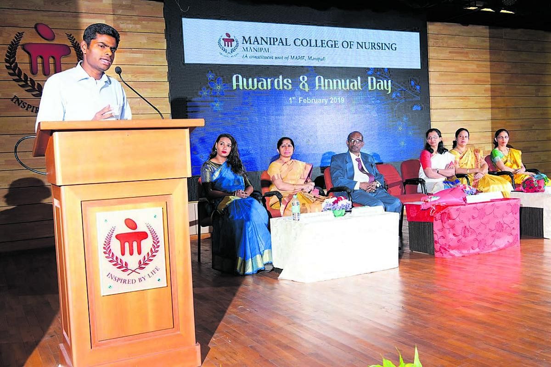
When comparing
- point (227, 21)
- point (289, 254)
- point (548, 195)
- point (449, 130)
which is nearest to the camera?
point (289, 254)

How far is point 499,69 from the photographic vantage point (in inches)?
329

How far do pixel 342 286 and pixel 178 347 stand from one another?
1736mm

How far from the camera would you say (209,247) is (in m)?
5.78

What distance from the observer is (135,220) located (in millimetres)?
2162

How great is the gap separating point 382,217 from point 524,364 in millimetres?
2011

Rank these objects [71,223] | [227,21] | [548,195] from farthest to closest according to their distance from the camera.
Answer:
[227,21] > [548,195] > [71,223]

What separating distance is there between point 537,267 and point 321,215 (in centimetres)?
159

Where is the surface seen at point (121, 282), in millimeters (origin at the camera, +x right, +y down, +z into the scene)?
(-591, 382, 2148)

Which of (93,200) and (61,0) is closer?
(93,200)

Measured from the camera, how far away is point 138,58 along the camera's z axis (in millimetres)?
6012

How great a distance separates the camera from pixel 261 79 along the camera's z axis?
6.52m

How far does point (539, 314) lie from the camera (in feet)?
9.57

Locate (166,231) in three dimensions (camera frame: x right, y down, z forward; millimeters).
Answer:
(-433, 193, 2232)

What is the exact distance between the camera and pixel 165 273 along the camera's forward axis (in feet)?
7.34

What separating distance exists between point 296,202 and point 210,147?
2250mm

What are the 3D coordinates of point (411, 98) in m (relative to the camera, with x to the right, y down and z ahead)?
(1.82, -1.13, 7.49)

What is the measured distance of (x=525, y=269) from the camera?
4.00 m

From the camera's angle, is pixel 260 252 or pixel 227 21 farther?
pixel 227 21

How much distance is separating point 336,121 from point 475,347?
4.77 metres

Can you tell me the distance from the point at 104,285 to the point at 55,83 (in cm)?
92

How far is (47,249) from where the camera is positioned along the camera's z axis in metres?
5.74

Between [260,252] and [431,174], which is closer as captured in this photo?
[260,252]
